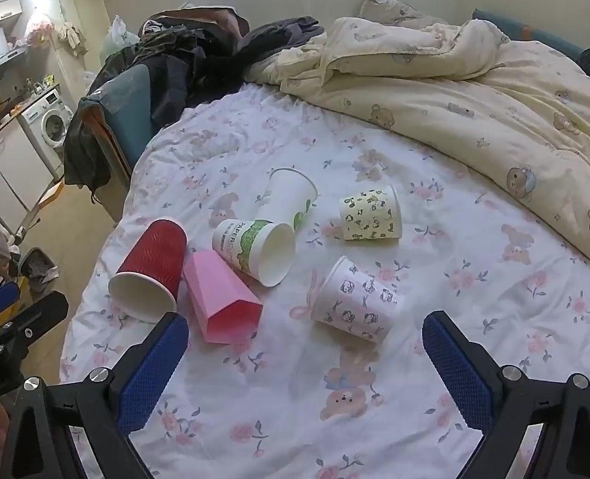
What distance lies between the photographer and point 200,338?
297mm

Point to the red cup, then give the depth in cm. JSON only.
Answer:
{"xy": [151, 268], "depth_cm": 27.9}

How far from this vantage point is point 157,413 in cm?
23.4

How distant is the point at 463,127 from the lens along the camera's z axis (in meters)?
0.37

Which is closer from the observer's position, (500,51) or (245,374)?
(245,374)

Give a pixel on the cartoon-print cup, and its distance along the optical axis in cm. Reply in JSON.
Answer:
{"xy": [356, 298], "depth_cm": 23.9}

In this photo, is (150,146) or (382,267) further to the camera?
(150,146)

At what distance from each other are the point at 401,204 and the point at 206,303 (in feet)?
0.93

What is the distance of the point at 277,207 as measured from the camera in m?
0.34

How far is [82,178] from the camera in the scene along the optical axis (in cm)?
76.9

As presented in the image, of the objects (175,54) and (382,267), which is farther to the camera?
(175,54)

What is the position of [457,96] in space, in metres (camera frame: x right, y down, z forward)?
(0.307, -0.272, 0.426)

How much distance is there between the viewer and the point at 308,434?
8.22 inches

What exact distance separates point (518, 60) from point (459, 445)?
0.86m

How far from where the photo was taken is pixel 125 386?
64 millimetres

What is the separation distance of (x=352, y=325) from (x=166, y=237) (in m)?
0.25

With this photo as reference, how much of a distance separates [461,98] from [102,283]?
26.82 inches

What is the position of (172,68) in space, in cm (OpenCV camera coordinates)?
(-39.5, -53.8, 72.1)

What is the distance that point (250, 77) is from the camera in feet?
2.81

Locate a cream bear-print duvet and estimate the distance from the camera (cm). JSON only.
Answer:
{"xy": [525, 111], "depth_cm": 38.3}
